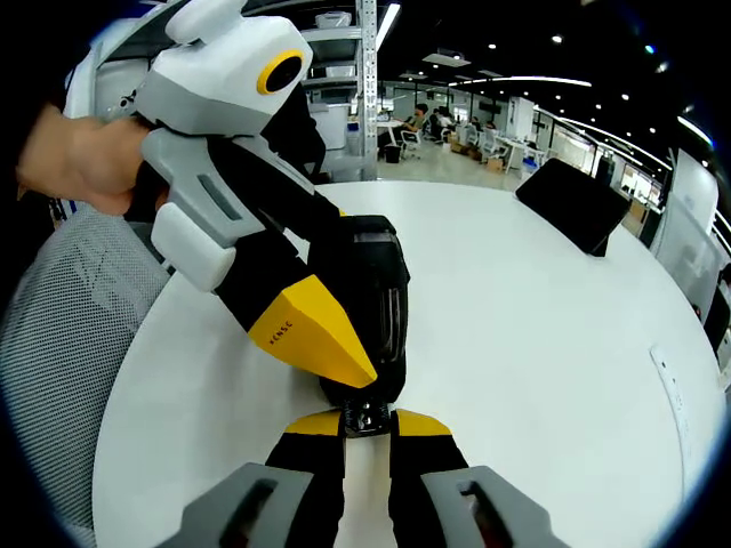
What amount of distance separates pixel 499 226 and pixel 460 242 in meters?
0.094

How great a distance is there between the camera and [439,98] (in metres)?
4.077

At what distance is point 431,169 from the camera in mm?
3098

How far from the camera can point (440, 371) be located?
144 millimetres

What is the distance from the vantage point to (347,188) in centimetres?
41.1

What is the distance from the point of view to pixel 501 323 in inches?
6.67

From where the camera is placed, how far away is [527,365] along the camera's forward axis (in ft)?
0.454

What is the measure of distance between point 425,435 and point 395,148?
13.680 ft

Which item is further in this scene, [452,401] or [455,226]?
[455,226]

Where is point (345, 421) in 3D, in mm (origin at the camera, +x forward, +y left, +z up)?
(103, 11, -62)

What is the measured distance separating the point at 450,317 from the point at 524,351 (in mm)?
64

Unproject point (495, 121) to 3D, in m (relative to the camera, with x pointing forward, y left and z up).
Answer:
(3.983, -2.911, 3.923)

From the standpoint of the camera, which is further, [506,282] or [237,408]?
[506,282]

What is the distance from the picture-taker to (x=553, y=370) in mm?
132

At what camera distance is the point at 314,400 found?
0.132 m

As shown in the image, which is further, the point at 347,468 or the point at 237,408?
the point at 237,408

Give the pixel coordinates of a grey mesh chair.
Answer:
(58, 332)

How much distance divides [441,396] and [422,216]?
252 millimetres
